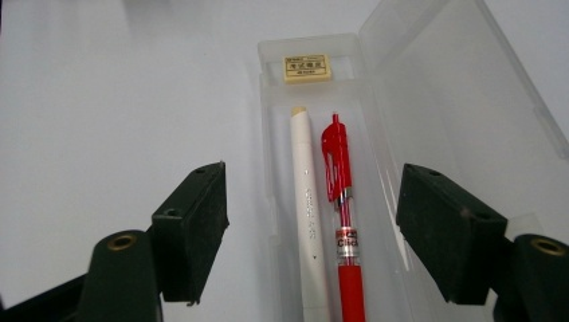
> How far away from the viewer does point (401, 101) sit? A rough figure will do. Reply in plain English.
Seen from the camera, point (401, 101) lies at a depth of 7in.
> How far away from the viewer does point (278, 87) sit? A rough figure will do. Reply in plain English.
Seen from the camera, point (278, 87) lies at a depth of 8in.
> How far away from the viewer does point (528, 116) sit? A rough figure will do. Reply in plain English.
Seen from the camera, point (528, 116) lies at a depth of 4in.
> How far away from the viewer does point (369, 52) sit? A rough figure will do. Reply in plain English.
Seen from the camera, point (369, 52) lies at a depth of 8in.
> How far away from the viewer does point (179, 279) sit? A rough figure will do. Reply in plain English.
Seen from the camera, point (179, 279) lies at a depth of 3in.
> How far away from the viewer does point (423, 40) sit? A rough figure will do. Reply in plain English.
Seen from the camera, point (423, 40) lies at a depth of 6in.
